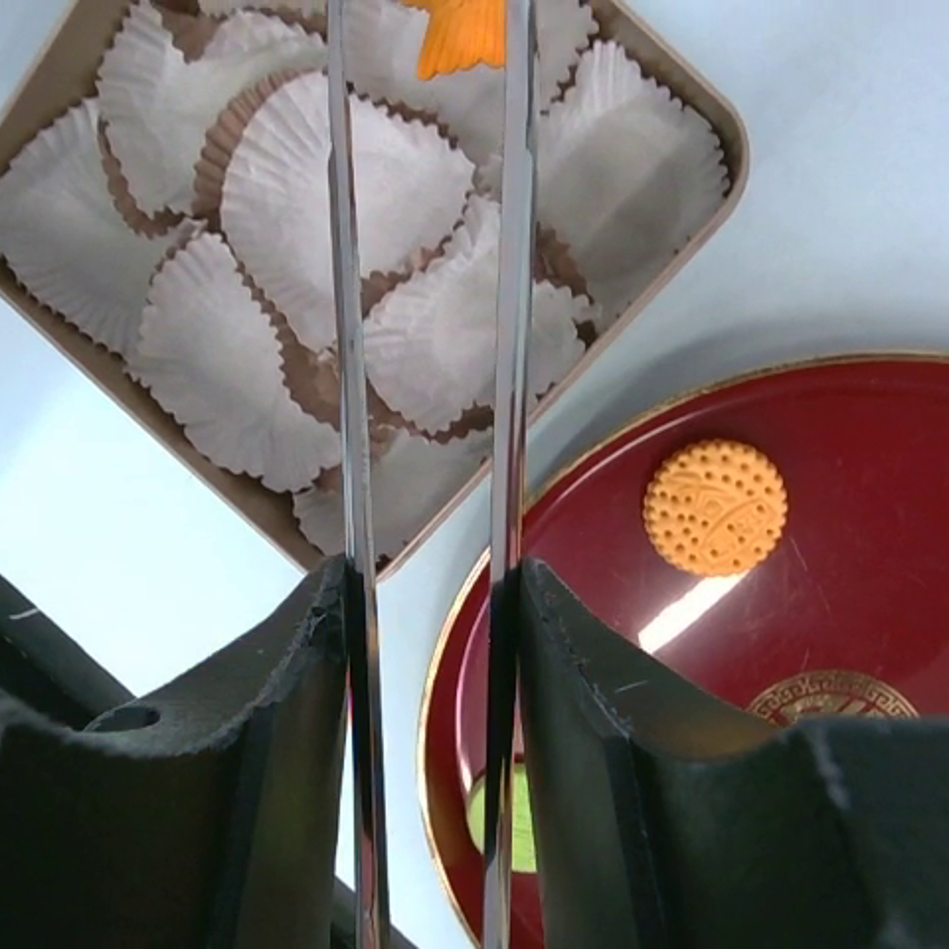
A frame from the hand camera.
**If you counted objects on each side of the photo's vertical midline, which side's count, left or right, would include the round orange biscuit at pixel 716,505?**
right

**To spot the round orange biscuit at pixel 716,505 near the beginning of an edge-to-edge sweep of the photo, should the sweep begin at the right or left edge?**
right

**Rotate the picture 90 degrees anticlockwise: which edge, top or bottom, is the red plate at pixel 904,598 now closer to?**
top

